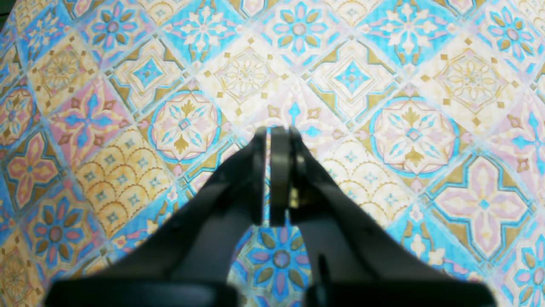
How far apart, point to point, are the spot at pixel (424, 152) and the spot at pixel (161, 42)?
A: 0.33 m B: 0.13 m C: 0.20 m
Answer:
A
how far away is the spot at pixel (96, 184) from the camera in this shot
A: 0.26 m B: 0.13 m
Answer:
A
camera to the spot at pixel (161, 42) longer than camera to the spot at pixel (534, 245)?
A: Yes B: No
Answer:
A
